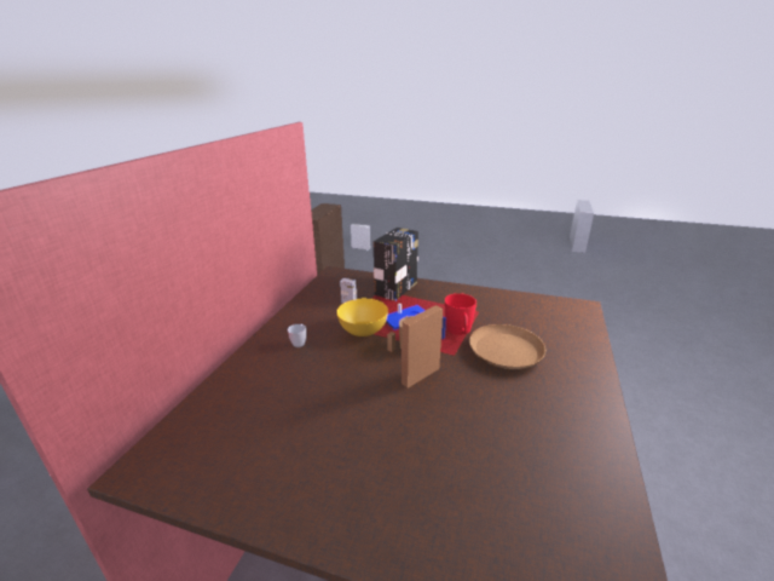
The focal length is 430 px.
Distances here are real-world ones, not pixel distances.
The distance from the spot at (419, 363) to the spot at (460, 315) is 0.263 m.
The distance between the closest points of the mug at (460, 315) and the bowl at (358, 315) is 0.184 m.
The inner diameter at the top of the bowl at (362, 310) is 0.160 m.
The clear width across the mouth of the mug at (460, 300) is 0.095 m.
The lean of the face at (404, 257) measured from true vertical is 0 deg.
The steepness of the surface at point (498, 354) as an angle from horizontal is 0 deg.
